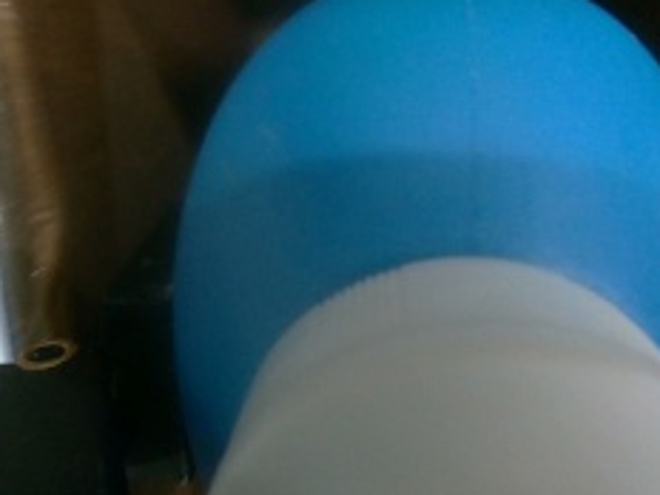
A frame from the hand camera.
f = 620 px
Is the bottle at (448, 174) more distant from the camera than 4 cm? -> yes
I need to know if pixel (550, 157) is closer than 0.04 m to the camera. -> no
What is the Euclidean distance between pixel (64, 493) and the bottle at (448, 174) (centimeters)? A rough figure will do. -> Just about 6 cm.
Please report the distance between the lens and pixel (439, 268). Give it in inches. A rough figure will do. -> 3 in from the camera.
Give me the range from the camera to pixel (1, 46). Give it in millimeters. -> 63 mm, roughly.
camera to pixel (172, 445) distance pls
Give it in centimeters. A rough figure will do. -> Around 10 cm.
